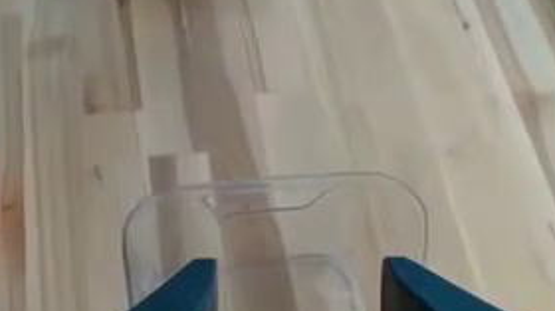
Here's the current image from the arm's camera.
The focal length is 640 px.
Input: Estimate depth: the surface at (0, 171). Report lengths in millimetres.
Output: 443
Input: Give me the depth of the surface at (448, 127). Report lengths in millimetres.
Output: 533
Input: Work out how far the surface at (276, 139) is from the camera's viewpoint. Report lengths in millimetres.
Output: 498
